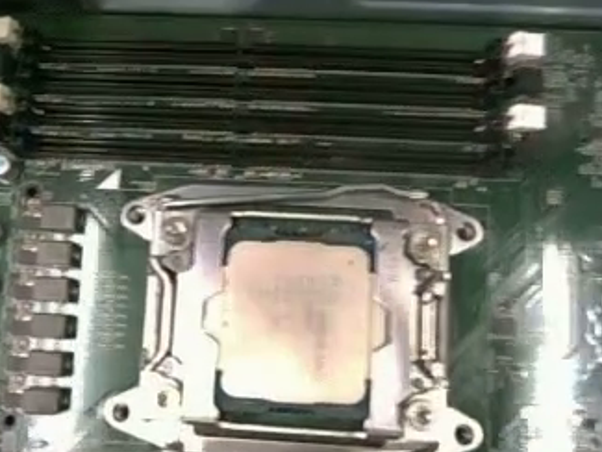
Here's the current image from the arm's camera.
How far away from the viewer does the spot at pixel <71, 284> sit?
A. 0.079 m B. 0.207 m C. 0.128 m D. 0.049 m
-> B
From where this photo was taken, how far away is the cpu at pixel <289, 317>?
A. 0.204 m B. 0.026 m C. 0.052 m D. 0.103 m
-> A
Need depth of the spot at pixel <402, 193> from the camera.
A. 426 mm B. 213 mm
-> B
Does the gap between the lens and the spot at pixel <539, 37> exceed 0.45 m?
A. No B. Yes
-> A
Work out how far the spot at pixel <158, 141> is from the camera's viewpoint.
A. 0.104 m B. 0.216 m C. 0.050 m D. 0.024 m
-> B
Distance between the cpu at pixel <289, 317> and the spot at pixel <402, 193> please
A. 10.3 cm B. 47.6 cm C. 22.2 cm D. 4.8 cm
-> D
